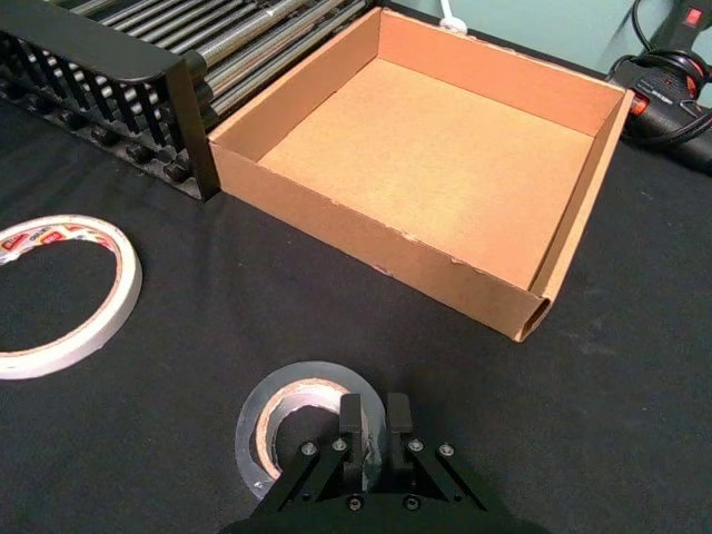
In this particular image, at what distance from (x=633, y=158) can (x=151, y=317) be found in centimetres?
33.7

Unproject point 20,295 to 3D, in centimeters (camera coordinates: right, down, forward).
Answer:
(-17.5, 1.1, 22.4)

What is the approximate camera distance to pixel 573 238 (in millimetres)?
210

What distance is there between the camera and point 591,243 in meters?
0.265

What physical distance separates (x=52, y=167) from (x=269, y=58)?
15.7 centimetres

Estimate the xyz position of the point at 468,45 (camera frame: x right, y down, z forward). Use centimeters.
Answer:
(8.3, -17.2, 32.8)

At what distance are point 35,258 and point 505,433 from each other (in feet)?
0.851

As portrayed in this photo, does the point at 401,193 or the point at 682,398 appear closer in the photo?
the point at 682,398

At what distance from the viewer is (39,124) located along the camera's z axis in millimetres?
305

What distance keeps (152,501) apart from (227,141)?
18.6cm

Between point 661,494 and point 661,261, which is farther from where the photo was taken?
point 661,261

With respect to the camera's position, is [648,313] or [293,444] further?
[648,313]

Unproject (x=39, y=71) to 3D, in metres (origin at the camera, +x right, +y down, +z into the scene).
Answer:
(-0.217, -0.138, 0.296)

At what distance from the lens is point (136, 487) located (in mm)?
176

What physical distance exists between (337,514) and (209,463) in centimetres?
9.1

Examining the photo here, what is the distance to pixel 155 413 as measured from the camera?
0.194m

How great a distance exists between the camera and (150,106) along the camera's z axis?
0.237 metres

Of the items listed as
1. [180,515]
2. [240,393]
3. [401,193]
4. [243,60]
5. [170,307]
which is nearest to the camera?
[180,515]

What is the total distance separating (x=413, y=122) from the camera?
0.322 metres

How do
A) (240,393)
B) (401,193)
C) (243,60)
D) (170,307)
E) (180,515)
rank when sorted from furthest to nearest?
(401,193), (243,60), (170,307), (240,393), (180,515)

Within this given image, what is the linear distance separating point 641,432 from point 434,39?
300 mm

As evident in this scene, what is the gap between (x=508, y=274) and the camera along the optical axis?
246mm

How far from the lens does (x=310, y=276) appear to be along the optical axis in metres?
0.240
